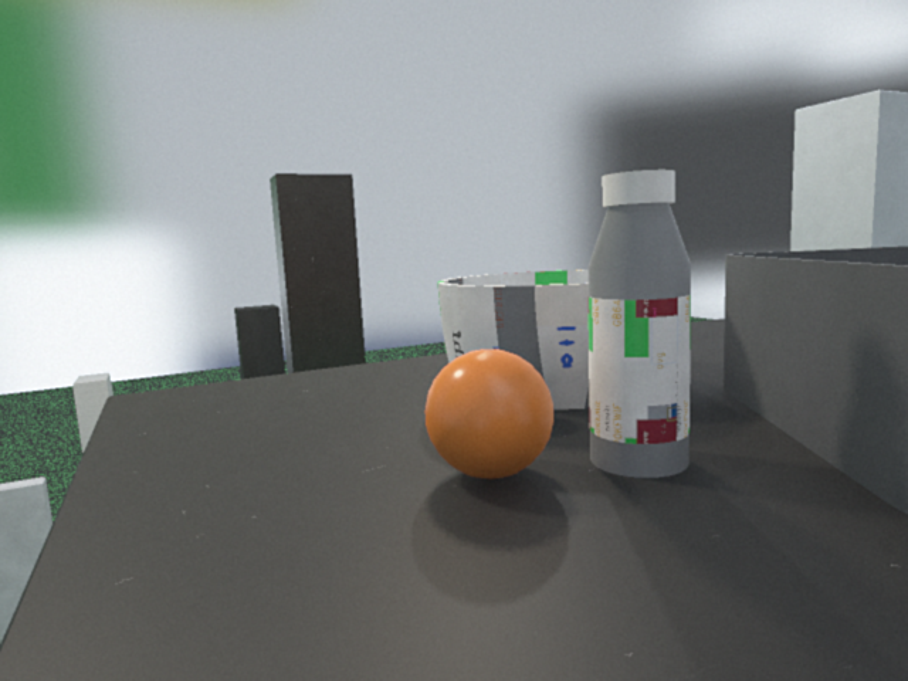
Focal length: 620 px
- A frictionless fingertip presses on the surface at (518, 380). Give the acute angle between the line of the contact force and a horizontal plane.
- Approximately 40°
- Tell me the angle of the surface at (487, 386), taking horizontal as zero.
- Approximately 52°
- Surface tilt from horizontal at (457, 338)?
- Approximately 83°
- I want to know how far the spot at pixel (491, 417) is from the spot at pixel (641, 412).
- Approximately 6.7 cm
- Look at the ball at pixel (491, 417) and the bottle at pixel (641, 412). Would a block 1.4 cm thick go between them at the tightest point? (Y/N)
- Y
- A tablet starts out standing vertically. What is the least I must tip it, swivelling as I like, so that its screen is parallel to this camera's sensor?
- Approximately 9°
